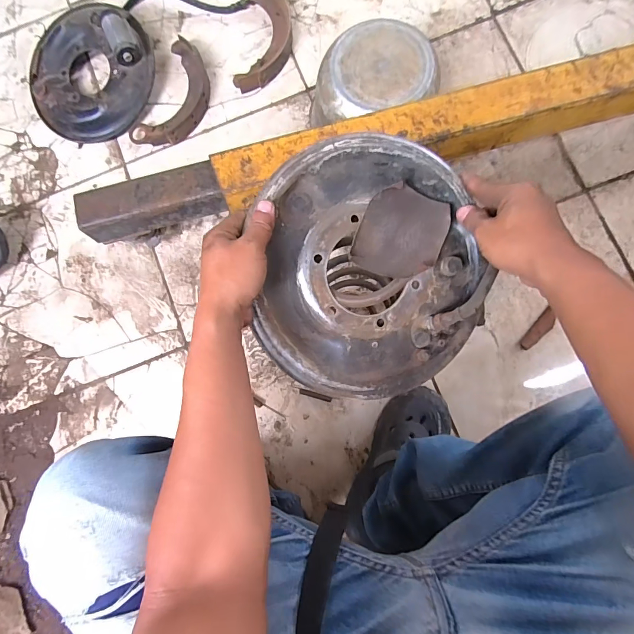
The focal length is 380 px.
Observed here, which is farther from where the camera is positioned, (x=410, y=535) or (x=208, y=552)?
(x=410, y=535)

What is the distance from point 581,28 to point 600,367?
33.29 inches

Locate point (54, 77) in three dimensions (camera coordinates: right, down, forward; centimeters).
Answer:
(-53.0, -47.7, 75.1)

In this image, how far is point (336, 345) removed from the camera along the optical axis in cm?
41.6

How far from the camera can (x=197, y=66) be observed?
0.76 m

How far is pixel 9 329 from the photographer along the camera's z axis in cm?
70.0

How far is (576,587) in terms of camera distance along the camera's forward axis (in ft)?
1.03

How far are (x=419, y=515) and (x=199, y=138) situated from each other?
2.521 ft

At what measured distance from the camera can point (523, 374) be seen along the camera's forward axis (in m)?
0.70

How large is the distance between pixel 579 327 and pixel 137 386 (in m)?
0.67

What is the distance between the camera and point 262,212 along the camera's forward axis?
36.4 centimetres

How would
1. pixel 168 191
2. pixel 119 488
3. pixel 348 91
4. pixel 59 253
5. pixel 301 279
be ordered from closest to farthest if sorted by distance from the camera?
pixel 119 488, pixel 301 279, pixel 168 191, pixel 348 91, pixel 59 253

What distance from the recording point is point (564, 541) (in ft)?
1.07

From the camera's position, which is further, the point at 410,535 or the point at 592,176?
the point at 592,176

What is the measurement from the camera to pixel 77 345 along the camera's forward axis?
698 millimetres

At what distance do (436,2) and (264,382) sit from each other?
823 mm

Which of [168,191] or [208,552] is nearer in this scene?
[208,552]

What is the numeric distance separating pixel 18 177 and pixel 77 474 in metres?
0.77

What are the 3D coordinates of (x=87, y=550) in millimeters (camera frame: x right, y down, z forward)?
(-162, 165, 241)

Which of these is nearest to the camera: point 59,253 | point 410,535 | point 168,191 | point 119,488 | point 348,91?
point 119,488

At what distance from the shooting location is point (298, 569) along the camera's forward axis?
0.31 meters

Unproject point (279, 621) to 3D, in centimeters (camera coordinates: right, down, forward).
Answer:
(-3.2, 24.9, 28.9)

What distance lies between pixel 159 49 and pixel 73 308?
55.6cm
